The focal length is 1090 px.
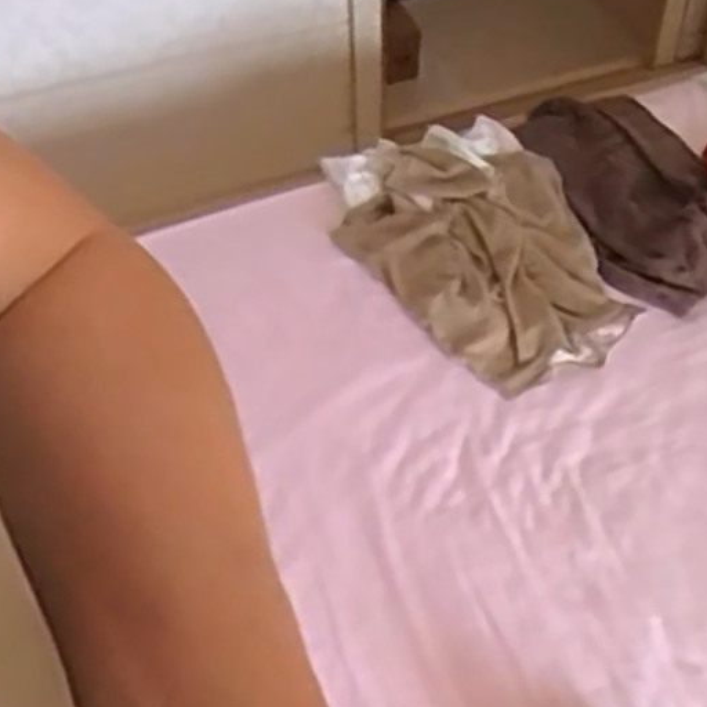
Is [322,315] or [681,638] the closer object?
[681,638]

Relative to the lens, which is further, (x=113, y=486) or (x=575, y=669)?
(x=575, y=669)

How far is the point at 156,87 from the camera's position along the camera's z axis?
1.584 metres

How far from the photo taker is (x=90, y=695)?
283 mm

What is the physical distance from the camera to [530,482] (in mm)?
1028

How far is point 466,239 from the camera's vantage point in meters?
1.204

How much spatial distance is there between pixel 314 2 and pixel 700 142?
0.591 meters

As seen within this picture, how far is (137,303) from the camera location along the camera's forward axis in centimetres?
35.2

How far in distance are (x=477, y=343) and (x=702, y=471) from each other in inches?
10.15

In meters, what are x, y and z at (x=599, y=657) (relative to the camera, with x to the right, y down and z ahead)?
(0.208, 0.254, 0.928)

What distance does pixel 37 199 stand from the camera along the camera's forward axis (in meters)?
0.352

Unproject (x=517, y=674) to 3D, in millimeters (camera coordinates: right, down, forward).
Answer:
(137, 263, 921)

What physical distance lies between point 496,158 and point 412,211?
0.133 meters

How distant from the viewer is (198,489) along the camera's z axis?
0.309 m

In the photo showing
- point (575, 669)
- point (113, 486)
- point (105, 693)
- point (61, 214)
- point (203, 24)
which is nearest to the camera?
point (105, 693)

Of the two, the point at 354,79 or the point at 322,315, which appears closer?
the point at 322,315

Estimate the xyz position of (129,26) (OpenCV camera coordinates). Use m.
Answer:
(-0.301, -0.442, 1.483)

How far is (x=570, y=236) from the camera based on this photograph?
1215 mm

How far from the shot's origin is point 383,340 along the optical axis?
3.785ft

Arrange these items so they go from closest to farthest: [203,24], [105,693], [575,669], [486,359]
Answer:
[105,693] → [575,669] → [486,359] → [203,24]

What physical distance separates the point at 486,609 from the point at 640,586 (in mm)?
139

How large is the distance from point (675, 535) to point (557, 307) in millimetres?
269

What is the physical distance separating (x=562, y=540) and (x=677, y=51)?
1390mm
